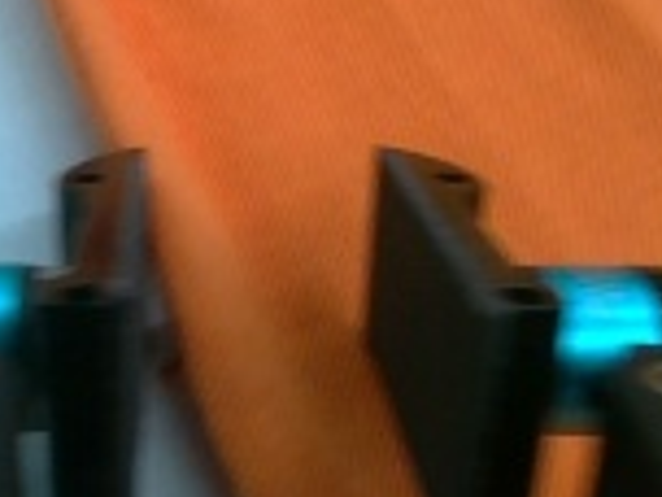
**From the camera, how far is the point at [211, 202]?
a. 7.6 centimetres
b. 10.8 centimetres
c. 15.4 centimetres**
b.

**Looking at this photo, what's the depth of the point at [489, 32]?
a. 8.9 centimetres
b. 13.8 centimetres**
b.

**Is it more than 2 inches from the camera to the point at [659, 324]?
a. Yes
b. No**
a.

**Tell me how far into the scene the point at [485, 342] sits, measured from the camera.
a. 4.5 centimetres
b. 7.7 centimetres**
b.

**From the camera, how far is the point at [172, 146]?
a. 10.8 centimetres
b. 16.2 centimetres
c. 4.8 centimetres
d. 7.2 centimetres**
a.

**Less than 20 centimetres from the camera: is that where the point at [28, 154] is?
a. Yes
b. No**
a.

